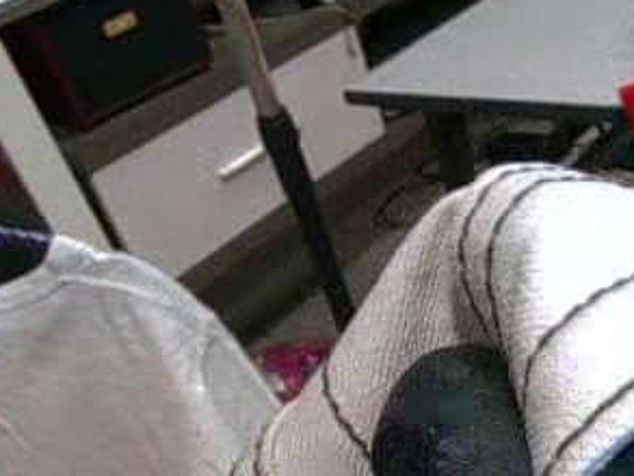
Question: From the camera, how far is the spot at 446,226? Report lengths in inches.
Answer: 4.0

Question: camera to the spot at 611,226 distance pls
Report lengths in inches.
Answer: 3.2

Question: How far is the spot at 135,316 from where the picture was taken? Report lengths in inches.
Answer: 21.2

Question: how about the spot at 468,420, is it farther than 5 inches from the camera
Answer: No

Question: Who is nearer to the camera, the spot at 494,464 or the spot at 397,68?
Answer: spot at 494,464

